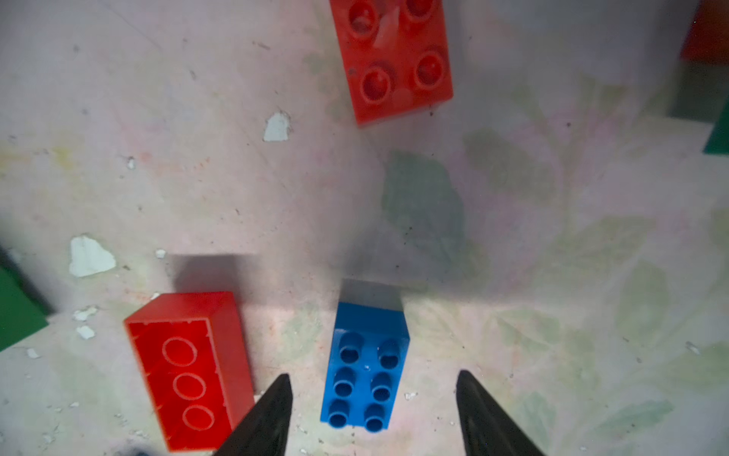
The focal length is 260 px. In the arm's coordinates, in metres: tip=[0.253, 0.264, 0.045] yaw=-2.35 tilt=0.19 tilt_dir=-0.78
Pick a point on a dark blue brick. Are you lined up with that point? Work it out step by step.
Dark blue brick: pixel (365, 367)
Where the gripper would land: (369, 356)
Gap right in the picture ≈ -0.002 m
Gap up in the picture ≈ -0.005 m
Picture right, in the arm's axes = (cos(yaw), sin(yaw)) = (cos(-2.35), sin(-2.35)) = (-0.703, -0.711)
Picture up, in the arm's axes = (-sin(yaw), cos(yaw)) = (0.711, -0.703)
Move = gap right × picture right + gap up × picture up = -0.002 × (-0.703, -0.711) + (-0.005) × (0.711, -0.703) = (-0.002, 0.005) m
Goal = tip + move = (0.253, 0.264) + (-0.002, 0.005) = (0.251, 0.269) m
Length of the move = √((-0.002)² + 0.005²) = 0.005 m
Lined up (within 0.02 m)? 0.005 < 0.02, so yes
